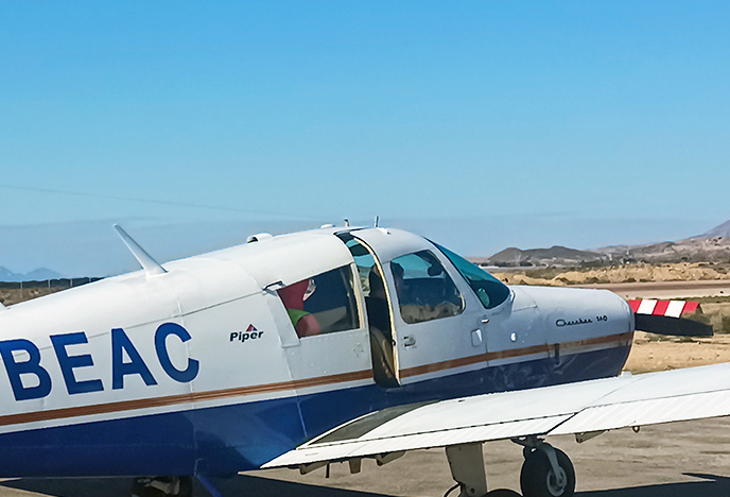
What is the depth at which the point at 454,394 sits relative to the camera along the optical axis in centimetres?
1246

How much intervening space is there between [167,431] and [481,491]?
107 inches

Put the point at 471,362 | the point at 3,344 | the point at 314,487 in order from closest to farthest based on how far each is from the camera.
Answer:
the point at 3,344
the point at 471,362
the point at 314,487

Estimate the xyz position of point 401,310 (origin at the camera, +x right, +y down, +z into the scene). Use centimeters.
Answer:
(33, 57, 1218)

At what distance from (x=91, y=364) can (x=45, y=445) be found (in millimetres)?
738

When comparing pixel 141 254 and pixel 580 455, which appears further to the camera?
pixel 580 455

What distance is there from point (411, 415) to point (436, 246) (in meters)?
1.97

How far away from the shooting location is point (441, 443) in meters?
10.3

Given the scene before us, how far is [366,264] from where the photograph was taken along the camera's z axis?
12115 millimetres

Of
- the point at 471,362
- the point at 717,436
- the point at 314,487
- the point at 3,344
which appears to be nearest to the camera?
the point at 3,344

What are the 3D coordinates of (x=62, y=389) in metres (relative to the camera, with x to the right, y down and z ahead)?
(-2.37, 1.10, 10.20)

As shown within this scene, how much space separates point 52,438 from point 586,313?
6035 mm

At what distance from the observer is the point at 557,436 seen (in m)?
18.9

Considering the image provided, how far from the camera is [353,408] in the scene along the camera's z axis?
11.8 m

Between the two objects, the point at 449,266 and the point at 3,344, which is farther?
the point at 449,266

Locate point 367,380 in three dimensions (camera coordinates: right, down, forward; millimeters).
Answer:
(21, 1191, 11947)

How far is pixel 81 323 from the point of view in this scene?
34.4ft

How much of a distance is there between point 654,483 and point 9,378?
8028 mm

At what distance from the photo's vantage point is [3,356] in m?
10.0

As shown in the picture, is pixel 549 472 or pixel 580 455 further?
pixel 580 455

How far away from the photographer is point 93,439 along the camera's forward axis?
1035cm

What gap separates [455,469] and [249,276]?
2.43 metres

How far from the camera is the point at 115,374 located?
10.5m
